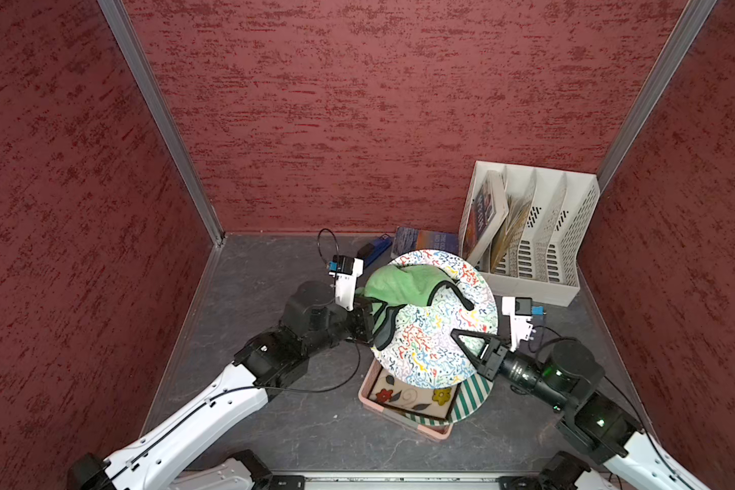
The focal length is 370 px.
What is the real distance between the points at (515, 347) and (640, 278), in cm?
57.0
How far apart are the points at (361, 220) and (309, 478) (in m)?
0.761
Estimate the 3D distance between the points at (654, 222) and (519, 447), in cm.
62.8
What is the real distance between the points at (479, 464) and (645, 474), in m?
0.382
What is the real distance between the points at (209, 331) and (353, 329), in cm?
58.3
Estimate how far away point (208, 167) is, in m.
1.076
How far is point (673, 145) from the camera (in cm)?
83.7
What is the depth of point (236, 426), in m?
0.494
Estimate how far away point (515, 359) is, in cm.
59.4
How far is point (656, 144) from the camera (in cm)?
89.2
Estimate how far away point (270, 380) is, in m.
0.490
